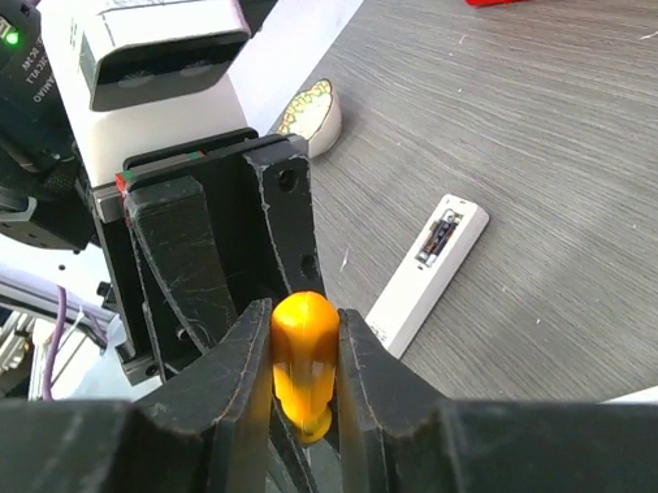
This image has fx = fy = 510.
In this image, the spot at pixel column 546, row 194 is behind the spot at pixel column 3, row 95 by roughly 17.1 cm.
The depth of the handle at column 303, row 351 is 12.5 cm.
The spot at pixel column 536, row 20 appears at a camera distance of 43.2 cm.
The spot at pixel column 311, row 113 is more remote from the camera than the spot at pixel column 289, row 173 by 38.7 cm.
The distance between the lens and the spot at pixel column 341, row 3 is 72.1 cm.
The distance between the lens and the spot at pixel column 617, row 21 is 37.3 cm.
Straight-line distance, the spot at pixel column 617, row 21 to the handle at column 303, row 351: 37.9 cm.
